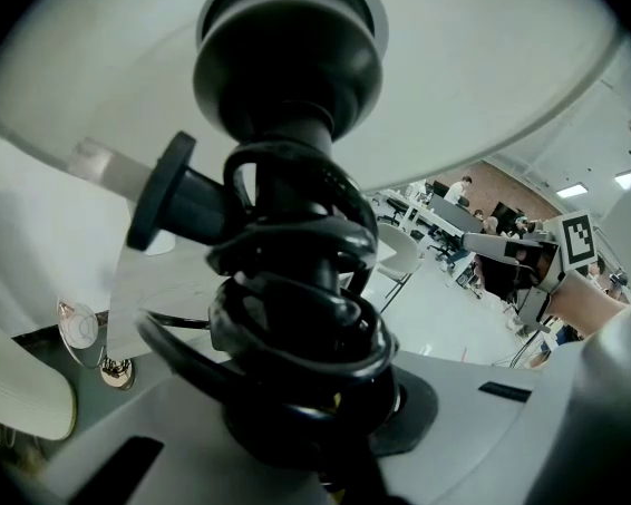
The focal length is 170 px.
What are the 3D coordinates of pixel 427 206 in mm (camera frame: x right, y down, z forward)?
(1675, -702, 2213)

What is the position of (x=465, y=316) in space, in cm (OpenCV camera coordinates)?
(205.8, 85.8, 175.4)

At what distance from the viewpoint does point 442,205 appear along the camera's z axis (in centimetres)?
203.7

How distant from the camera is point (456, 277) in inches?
87.78

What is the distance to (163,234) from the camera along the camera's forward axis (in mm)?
373

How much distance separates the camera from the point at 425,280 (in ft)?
7.046

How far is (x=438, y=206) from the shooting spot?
208.3cm

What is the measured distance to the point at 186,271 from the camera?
15.51 inches

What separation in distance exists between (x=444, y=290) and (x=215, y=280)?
2.785 m

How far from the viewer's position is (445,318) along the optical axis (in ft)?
5.340

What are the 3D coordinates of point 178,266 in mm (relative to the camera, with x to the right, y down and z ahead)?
(-379, 37, 394)

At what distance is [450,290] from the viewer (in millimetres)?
2140

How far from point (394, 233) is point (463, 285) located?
263.7 cm

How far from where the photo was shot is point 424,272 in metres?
2.304
